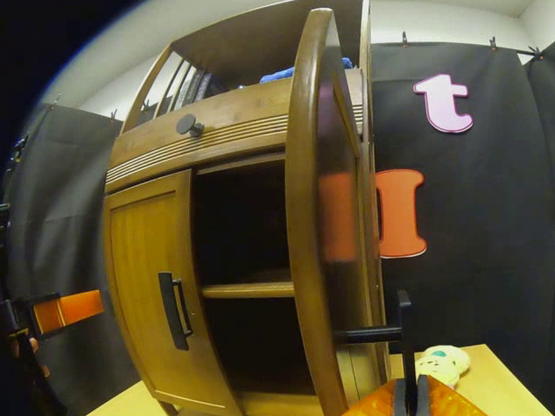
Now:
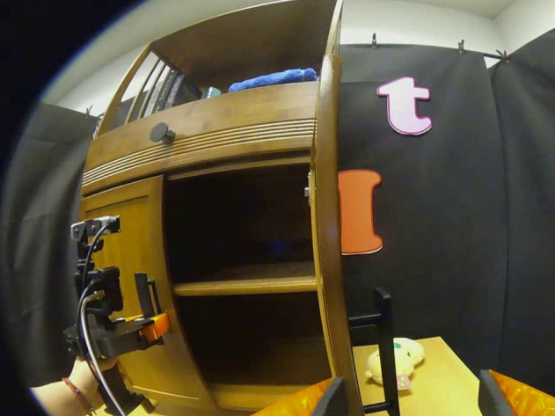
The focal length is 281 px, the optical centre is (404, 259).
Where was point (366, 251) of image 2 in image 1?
[409, 254]
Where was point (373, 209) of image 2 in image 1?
[416, 210]
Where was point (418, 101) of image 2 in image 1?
[456, 98]
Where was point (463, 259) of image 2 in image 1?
[510, 261]
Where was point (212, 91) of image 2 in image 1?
[242, 87]
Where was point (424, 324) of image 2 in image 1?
[472, 330]
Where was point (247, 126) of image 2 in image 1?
[279, 115]
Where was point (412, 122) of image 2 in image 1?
[453, 120]
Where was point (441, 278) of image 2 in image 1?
[488, 282]
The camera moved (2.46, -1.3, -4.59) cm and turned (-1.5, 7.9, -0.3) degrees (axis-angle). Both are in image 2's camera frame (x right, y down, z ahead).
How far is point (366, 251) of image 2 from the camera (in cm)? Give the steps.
Same point in image 1: (409, 254)
Lens distortion: small
Without the rotation = (409, 254) rotated by (1.5, -7.9, 0.3) degrees = (370, 246)
Shift in y = 246 − 251 = -5 px, too small to triangulate
Depth ≈ 100.9 cm
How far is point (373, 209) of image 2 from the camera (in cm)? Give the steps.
Same point in image 1: (416, 210)
Lens distortion: too large to triangulate
Depth ≈ 98.5 cm
